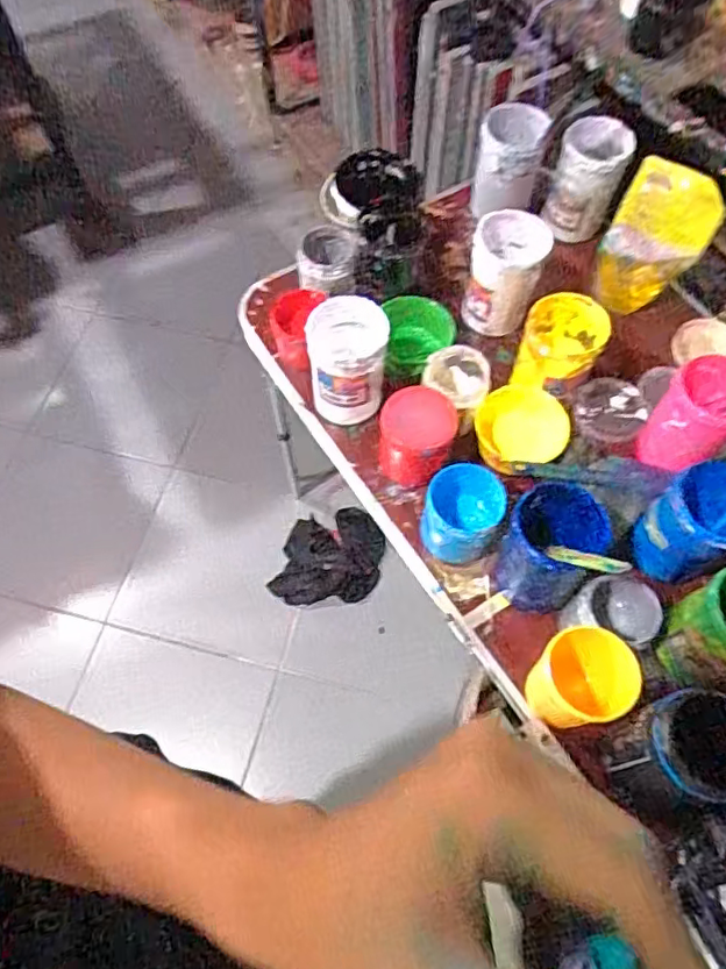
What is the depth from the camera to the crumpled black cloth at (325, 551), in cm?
149.2
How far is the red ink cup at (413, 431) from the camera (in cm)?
83.5
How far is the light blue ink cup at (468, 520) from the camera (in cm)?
79.6
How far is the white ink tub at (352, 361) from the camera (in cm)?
84.6
